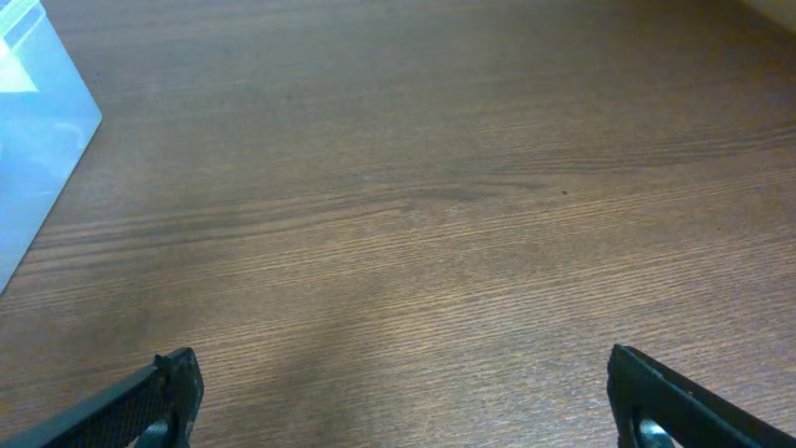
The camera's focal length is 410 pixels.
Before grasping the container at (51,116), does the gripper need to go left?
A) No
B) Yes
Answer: B
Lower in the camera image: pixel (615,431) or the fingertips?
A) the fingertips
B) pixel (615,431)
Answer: B
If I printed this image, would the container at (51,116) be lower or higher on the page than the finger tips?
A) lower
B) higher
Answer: B
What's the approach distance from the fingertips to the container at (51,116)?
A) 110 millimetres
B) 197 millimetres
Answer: B
